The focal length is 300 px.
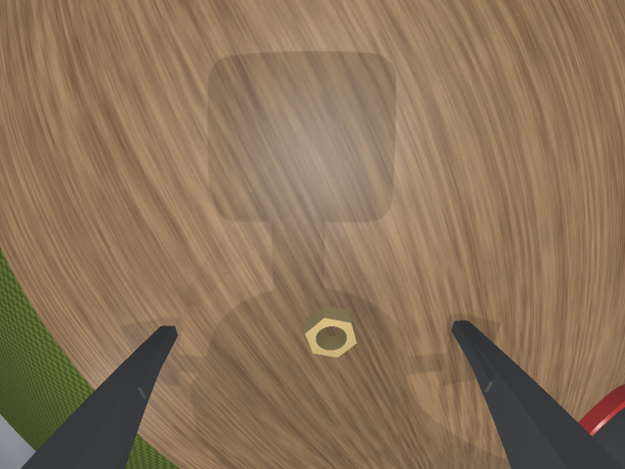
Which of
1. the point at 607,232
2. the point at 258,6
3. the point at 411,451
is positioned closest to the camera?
the point at 258,6

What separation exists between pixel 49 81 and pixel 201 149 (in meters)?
0.081

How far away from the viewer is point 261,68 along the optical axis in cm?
7.9

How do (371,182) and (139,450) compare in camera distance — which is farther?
(139,450)

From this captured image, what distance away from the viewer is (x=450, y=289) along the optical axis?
0.334 feet

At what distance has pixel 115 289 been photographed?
0.104 metres

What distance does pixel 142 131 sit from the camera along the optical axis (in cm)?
8.5

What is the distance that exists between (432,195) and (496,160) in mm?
28

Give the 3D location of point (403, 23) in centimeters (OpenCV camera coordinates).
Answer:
(2.8, -6.5, 7.4)

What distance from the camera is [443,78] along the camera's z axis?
7.9 cm

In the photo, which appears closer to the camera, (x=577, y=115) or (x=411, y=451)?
(x=577, y=115)

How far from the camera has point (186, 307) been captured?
105 millimetres

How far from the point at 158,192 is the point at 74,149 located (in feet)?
0.143

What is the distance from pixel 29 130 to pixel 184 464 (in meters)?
0.216

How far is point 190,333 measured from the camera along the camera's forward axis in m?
0.109

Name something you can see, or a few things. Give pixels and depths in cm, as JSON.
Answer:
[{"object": "nut", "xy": [330, 342], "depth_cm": 10.4}]

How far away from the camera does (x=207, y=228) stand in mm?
95

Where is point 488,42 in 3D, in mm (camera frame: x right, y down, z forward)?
(59, -64, 74)
